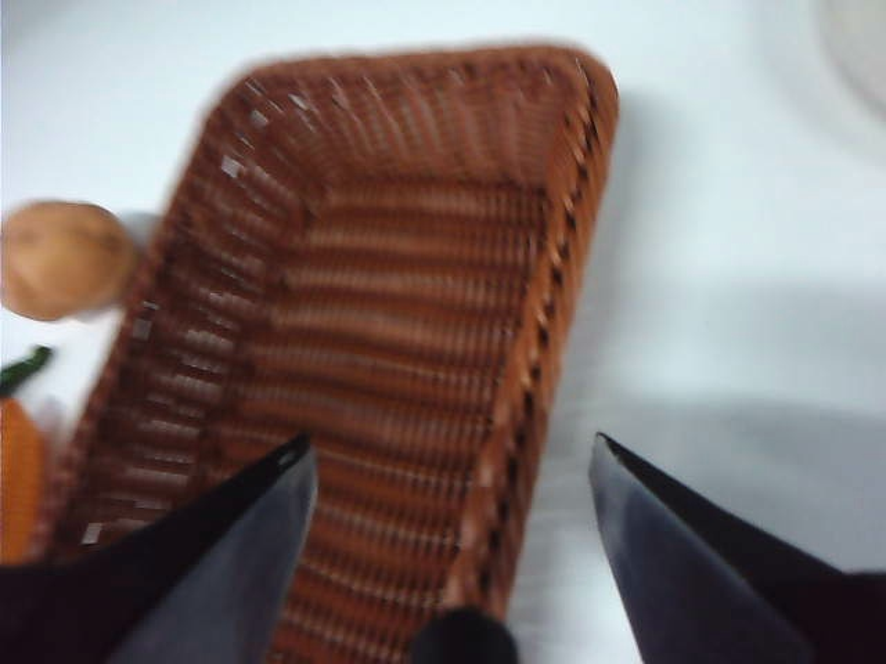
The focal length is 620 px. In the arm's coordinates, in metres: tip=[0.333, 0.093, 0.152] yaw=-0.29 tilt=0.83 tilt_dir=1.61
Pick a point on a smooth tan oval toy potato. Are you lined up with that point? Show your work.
Smooth tan oval toy potato: at (69, 252)
Where the gripper would land if it went straight down: (531, 499)
Error right in the image: about -0.230 m
Error up in the image: about 0.131 m
Image right, in the arm's axes = (cos(yaw), sin(yaw)) = (cos(-0.29), sin(-0.29)) = (0.958, -0.286)
Image up, in the arm's axes = (-sin(yaw), cos(yaw)) = (0.286, 0.958)
Move = error right * image right + error up * image up = -0.230 * (0.958, -0.286) + 0.131 * (0.286, 0.958) = (-0.183, 0.191) m
Target = tip + move = (0.333, 0.093) + (-0.183, 0.191) = (0.150, 0.284) m
Length of the move = sqrt((-0.183)^2 + 0.191^2) = 0.265 m
Lined up (within 0.02 m)? 0.265 >= 0.02, so no
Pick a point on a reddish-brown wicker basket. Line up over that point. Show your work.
Reddish-brown wicker basket: at (357, 280)
Where the gripper would land if it went straight down: (531, 499)
Error right in the image: about -0.092 m
Error up in the image: about 0.116 m
Image right, in the arm's axes = (cos(yaw), sin(yaw)) = (cos(-0.29), sin(-0.29)) = (0.958, -0.286)
Image up, in the arm's axes = (-sin(yaw), cos(yaw)) = (0.286, 0.958)
Move = error right * image right + error up * image up = -0.092 * (0.958, -0.286) + 0.116 * (0.286, 0.958) = (-0.055, 0.137) m
Target = tip + move = (0.333, 0.093) + (-0.055, 0.137) = (0.278, 0.230) m
Length of the move = sqrt((-0.055)^2 + 0.137^2) = 0.148 m
Already lined up (within 0.02 m)? 0.148 >= 0.02, so no
